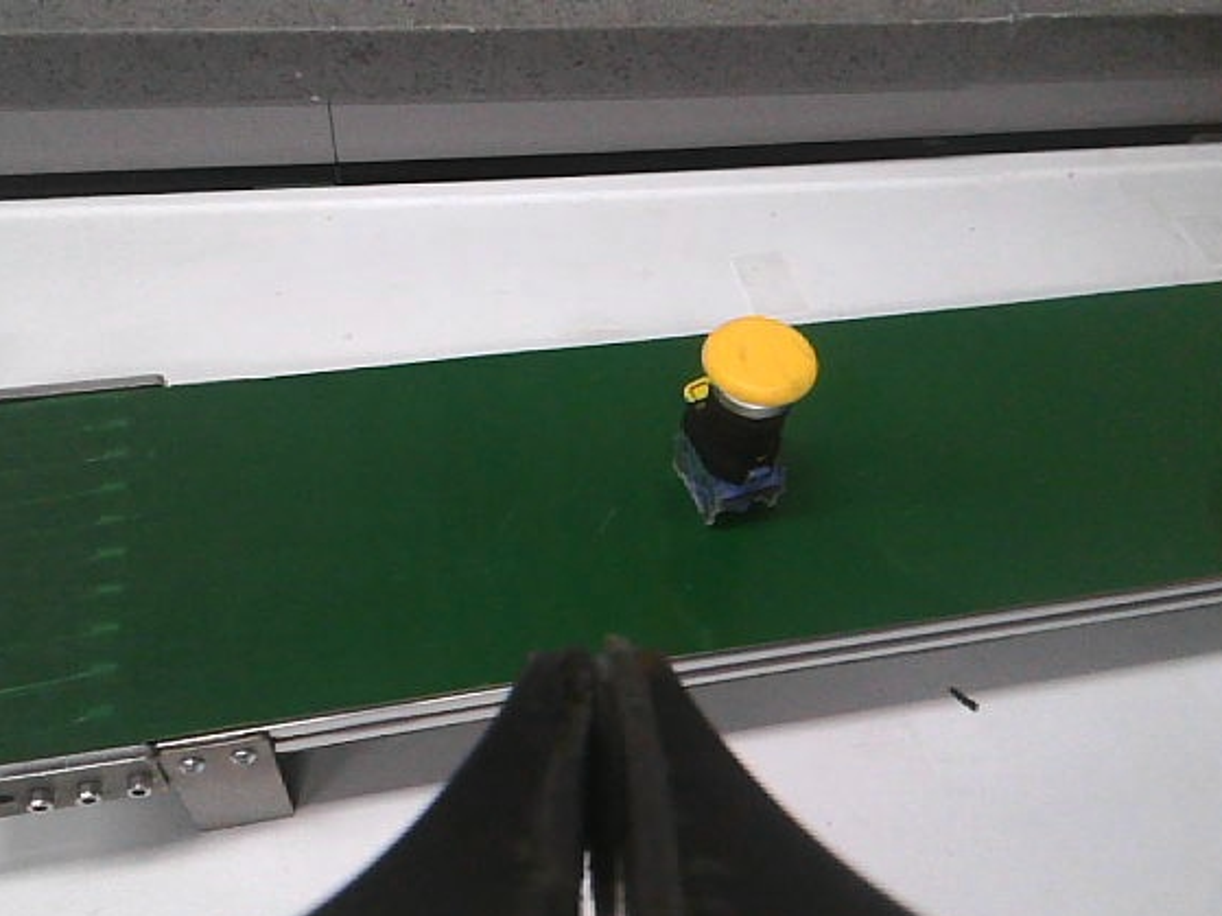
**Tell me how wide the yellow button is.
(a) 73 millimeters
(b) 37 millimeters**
b

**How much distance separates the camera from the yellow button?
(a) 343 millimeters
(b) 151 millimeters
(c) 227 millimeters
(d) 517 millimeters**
a

